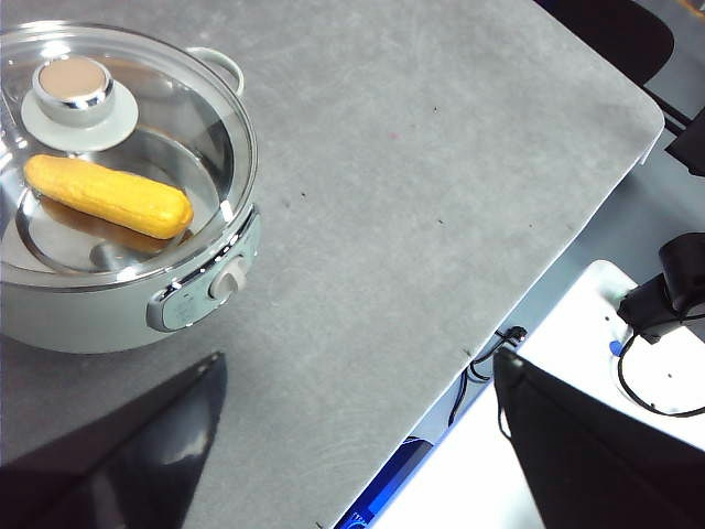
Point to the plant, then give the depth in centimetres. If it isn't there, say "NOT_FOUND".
NOT_FOUND
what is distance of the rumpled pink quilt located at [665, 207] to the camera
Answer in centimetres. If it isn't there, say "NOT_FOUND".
NOT_FOUND
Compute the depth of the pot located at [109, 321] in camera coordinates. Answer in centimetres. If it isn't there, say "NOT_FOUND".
35.3 cm
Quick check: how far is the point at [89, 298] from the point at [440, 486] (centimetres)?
34.3 cm
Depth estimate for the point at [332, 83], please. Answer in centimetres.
65.0 cm
